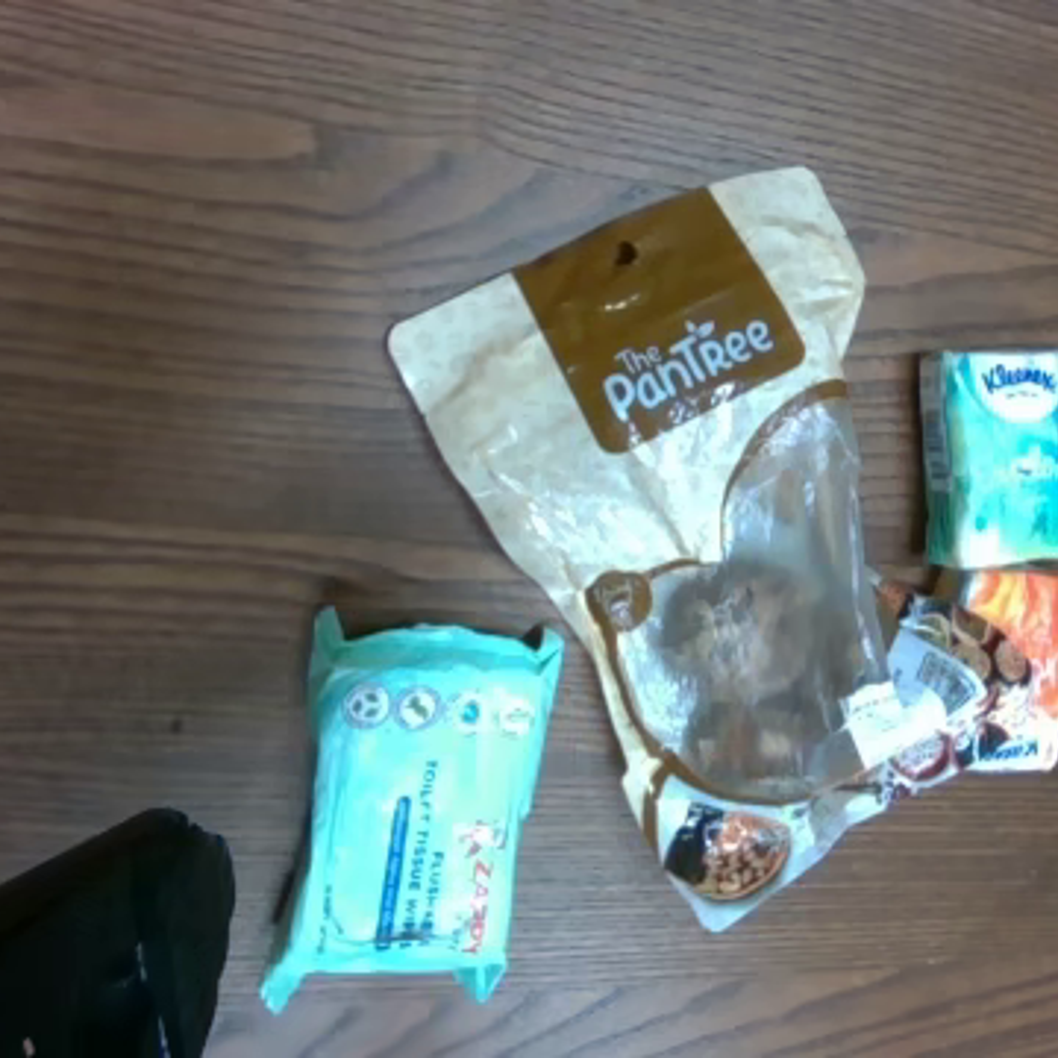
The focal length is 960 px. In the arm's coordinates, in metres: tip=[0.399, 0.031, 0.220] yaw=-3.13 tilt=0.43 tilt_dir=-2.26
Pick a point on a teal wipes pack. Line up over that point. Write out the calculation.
Teal wipes pack: pixel (433, 695)
Where the gripper would land: (466, 544)
Error right in the picture ≈ -0.014 m
Error up in the picture ≈ -0.044 m
Picture right, in the arm's axes = (cos(yaw), sin(yaw)) = (cos(-3.13), sin(-3.13)) = (-1.000, -0.012)
Picture up, in the arm's axes = (-sin(yaw), cos(yaw)) = (0.012, -1.000)
Move = error right × picture right + error up × picture up = -0.014 × (-1.000, -0.012) + (-0.044) × (0.012, -1.000) = (0.013, 0.044) m
Target = tip + move = (0.399, 0.031) + (0.013, 0.044) = (0.412, 0.075) m
Distance to move = √(0.013² + 0.044²) = 0.046 m
Lined up to begin with (within 0.02 m)? 0.046 ≥ 0.02, so no
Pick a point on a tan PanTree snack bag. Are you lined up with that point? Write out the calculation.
Tan PanTree snack bag: pixel (621, 377)
Where the gripper would land: (466, 544)
Error right in the picture ≈ 0.043 m
Error up in the picture ≈ 0.054 m
Picture right, in the arm's axes = (cos(yaw), sin(yaw)) = (cos(-3.13), sin(-3.13)) = (-1.000, -0.012)
Picture up, in the arm's axes = (-sin(yaw), cos(yaw)) = (0.012, -1.000)
Move = error right × picture right + error up × picture up = 0.043 × (-1.000, -0.012) + 0.054 × (0.012, -1.000) = (-0.042, -0.055) m
Target = tip + move = (0.399, 0.031) + (-0.042, -0.055) = (0.357, -0.024) m
Distance to move = √((-0.042)² + (-0.055)²) = 0.069 m
Lined up (within 0.02 m)? 0.069 ≥ 0.02, so no
